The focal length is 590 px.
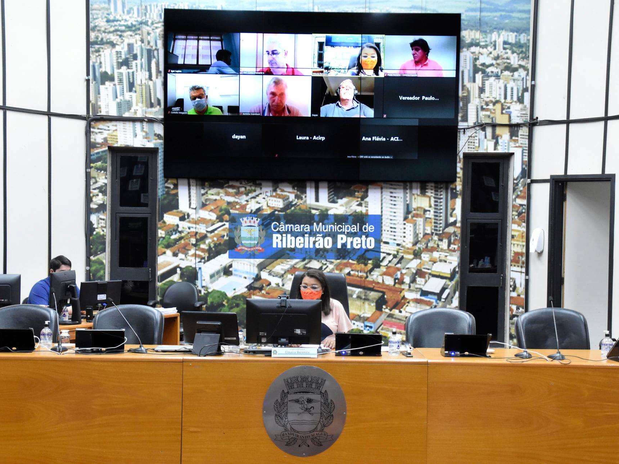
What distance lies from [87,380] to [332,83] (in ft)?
15.3

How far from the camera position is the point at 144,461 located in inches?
121

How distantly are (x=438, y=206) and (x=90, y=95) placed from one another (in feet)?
14.1

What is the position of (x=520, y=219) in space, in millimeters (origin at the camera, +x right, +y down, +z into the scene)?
(2503, -154, 6953)

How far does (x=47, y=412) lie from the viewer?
3.09 metres

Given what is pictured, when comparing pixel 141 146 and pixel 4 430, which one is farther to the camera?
pixel 141 146

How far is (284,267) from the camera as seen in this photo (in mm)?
6976

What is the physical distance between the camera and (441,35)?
22.2 feet

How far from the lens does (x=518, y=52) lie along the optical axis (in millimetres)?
6926

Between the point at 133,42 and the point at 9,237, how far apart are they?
103 inches

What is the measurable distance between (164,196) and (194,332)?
3672mm

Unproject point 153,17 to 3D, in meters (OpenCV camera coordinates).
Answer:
(-1.84, -2.53, 6.89)

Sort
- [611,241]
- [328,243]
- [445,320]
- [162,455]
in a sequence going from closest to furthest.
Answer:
[162,455] < [445,320] < [611,241] < [328,243]

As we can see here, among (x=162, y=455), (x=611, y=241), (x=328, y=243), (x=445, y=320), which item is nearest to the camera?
(x=162, y=455)

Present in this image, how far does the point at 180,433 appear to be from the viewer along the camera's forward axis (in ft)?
10.1

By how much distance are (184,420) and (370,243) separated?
13.8 feet

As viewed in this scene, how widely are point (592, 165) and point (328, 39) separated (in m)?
3.22

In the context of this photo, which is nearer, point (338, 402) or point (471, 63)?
point (338, 402)

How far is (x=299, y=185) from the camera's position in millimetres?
6980

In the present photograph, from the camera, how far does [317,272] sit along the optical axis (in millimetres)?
4527

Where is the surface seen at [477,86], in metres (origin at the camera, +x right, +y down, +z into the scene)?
(1.99, -1.73, 6.93)

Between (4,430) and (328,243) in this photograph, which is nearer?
(4,430)

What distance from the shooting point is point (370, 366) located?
3137 millimetres
